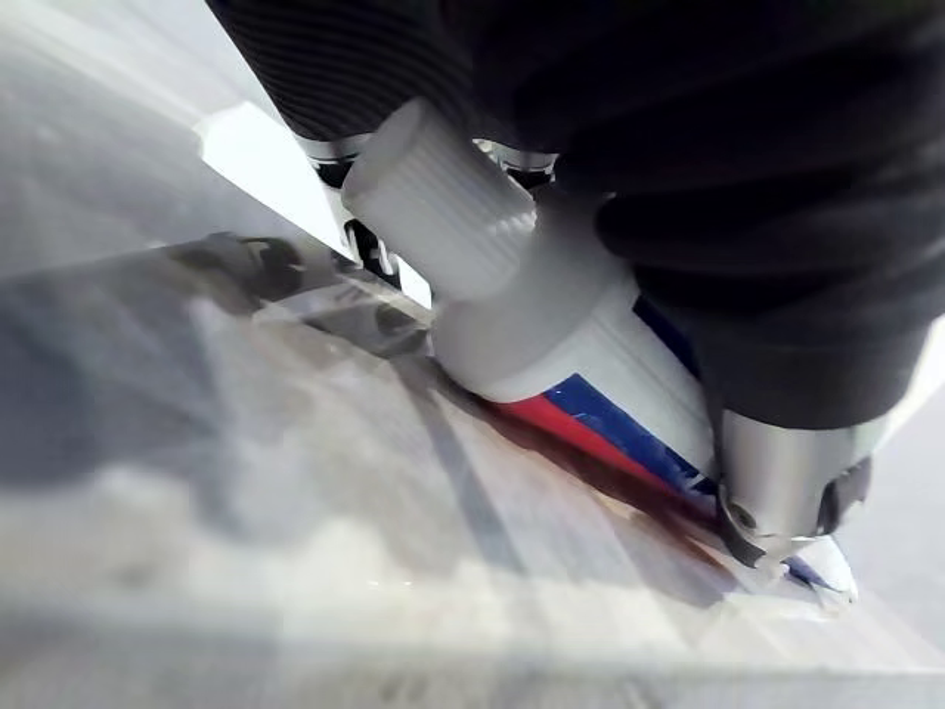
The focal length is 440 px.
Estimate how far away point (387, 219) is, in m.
0.077
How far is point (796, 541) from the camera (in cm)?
9.7
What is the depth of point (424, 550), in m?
0.066
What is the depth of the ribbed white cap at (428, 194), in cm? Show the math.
True span ≈ 3.3 cm
Edges: (369, 140), (514, 273)
Span in the image = √((514 − 369)² + (273 − 140)²) = 197 px
Depth = focal length × true span ÷ span in the image = 440 × 3.3 ÷ 197 = 7.4 cm
